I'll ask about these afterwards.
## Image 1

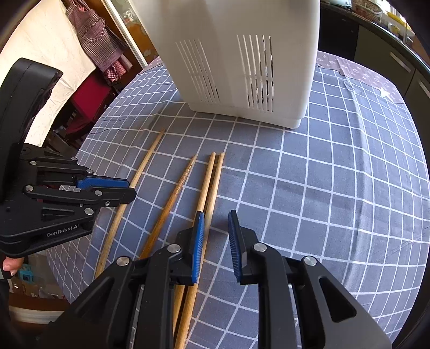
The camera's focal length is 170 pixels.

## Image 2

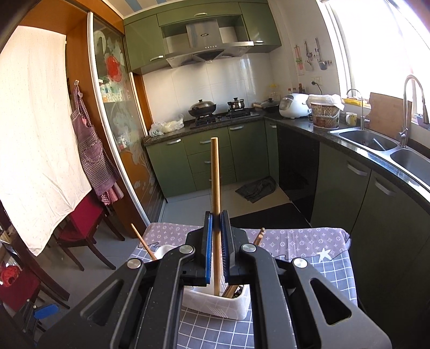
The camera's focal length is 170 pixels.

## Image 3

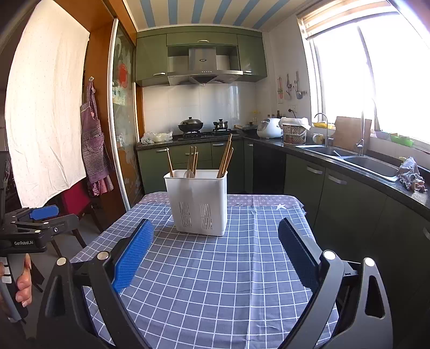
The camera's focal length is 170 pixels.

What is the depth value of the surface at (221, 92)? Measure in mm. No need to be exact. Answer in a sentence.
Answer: The z-distance from the camera to the surface at (221, 92) is 2246 mm.
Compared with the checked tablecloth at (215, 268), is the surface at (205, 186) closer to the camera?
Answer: No
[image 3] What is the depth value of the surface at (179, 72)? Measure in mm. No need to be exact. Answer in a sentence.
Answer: The camera is separated from the surface at (179, 72) by 1672 mm.
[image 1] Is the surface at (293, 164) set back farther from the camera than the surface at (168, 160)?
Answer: No
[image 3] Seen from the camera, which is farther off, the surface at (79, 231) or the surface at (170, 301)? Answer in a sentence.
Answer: Out of the surface at (79, 231) and the surface at (170, 301), the one further from the camera is the surface at (79, 231).
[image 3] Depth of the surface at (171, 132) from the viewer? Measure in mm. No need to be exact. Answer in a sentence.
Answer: The camera sees the surface at (171, 132) at a depth of 2048 mm.
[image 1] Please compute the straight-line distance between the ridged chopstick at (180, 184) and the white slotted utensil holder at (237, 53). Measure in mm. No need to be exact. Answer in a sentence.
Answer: Going straight from the ridged chopstick at (180, 184) to the white slotted utensil holder at (237, 53) covers 121 mm.
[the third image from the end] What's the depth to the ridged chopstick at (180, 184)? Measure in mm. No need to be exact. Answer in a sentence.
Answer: The ridged chopstick at (180, 184) has a depth from the camera of 150 mm.
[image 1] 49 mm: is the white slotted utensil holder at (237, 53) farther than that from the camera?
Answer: Yes
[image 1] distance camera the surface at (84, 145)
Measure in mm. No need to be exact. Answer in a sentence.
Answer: The depth of the surface at (84, 145) is 250 mm.
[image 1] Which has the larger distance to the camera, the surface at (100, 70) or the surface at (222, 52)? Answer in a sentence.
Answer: For the surface at (100, 70) versus the surface at (222, 52), the deeper object is the surface at (100, 70).
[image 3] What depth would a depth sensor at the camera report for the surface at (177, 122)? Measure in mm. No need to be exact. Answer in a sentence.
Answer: The depth at the surface at (177, 122) is 2260 mm.
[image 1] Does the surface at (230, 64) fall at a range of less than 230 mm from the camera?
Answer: Yes
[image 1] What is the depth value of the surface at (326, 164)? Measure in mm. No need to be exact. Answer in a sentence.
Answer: The depth of the surface at (326, 164) is 126 mm.
